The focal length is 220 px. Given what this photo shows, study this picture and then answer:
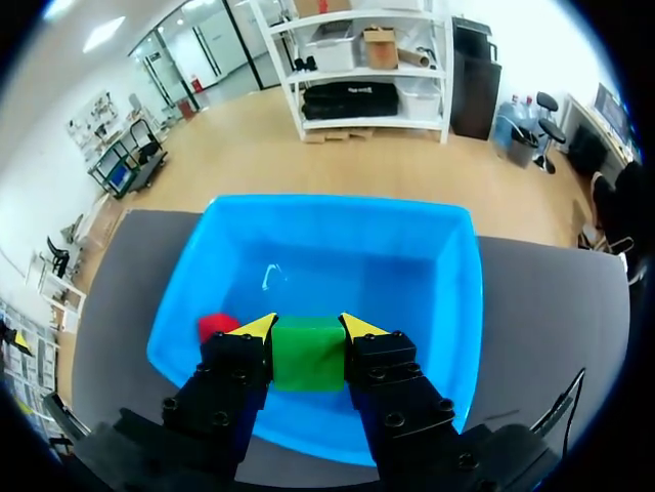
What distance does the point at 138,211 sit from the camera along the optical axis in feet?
1.219

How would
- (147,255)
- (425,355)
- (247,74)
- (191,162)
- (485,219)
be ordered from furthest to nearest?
1. (247,74)
2. (191,162)
3. (485,219)
4. (147,255)
5. (425,355)

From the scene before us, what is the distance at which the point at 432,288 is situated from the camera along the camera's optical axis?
169 millimetres

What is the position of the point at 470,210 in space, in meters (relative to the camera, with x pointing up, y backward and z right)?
(0.154, -0.948, 0.830)

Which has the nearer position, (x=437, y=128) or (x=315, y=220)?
(x=315, y=220)

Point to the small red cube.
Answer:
(215, 326)

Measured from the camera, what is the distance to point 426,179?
1.120 meters

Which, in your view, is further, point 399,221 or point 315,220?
point 315,220

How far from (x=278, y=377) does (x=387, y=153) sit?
4.793ft

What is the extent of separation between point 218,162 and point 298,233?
1.908 m

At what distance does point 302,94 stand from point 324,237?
164.4 cm

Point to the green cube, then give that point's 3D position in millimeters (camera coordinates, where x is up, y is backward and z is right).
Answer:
(305,354), at (-50, -85, -5)

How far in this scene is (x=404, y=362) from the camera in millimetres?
70

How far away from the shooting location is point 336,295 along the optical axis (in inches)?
7.46

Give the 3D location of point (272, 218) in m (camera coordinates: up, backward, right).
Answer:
(0.018, -0.190, -0.038)

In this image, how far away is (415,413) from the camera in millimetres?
45

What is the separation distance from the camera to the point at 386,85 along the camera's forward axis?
1.271 metres

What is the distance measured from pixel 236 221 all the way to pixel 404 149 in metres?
1.412

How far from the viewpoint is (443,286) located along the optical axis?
0.490 ft
